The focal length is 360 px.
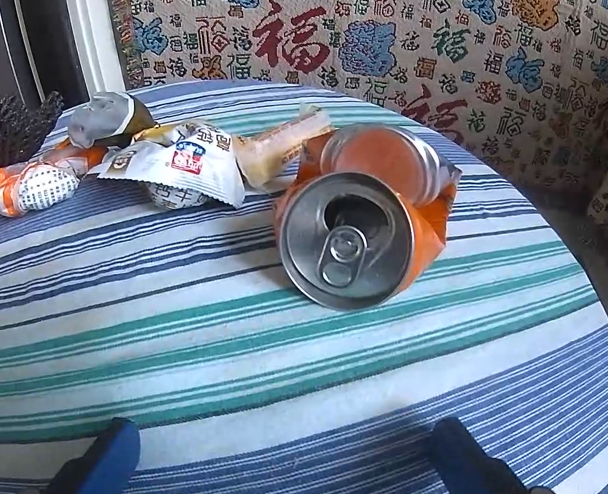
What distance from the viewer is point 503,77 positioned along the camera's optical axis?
0.492 metres

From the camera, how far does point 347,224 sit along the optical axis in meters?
0.134

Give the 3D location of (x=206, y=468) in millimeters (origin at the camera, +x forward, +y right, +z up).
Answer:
(94, -31, -69)

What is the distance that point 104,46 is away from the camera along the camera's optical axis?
484mm

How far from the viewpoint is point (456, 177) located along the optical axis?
161mm

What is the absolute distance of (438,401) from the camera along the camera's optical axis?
0.115 meters

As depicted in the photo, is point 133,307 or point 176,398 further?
point 133,307

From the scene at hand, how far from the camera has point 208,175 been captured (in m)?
0.170

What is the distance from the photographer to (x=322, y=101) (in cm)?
32.6

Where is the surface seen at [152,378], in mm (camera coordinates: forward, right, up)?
(116, -56, -47)

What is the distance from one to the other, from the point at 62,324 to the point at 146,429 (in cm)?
6.9

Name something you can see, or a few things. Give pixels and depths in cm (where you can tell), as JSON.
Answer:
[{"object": "black net", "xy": [15, 131]}, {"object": "white printed wrapper", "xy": [178, 169], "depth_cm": 16.0}, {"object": "orange-and-white wrapper", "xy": [26, 186], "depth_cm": 17.9}, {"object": "crushed can", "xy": [359, 227], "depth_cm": 13.2}]

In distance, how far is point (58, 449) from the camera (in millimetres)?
91

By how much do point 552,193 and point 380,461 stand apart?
749mm

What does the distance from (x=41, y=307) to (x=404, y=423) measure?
16.9 centimetres

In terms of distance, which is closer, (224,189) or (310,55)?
(224,189)

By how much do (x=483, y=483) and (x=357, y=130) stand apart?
13.8 centimetres

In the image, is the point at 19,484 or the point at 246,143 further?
the point at 246,143
